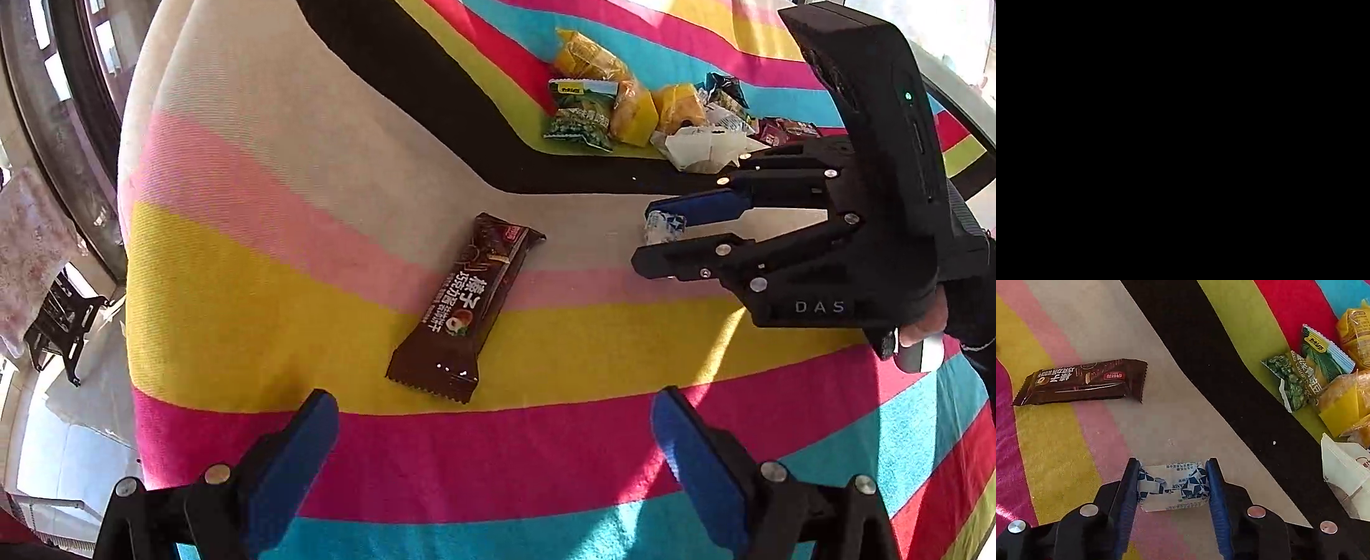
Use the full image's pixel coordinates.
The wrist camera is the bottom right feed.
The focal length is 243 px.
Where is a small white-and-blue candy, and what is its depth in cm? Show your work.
Position in the image: (1174, 487)
Endpoints: (1170, 463), (1174, 510)
Size in pixels = sqrt((1174 - 1170)^2 + (510 - 463)^2) = 47 px
Actual size: about 2.3 cm
Distance = focal length * actual size / size in pixels = 243 * 2.3 / 47 = 11.9 cm
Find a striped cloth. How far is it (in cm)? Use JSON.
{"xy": [1100, 310], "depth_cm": 16.3}
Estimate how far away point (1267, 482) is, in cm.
12.8
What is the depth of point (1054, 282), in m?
0.146
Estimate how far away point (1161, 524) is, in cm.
11.4
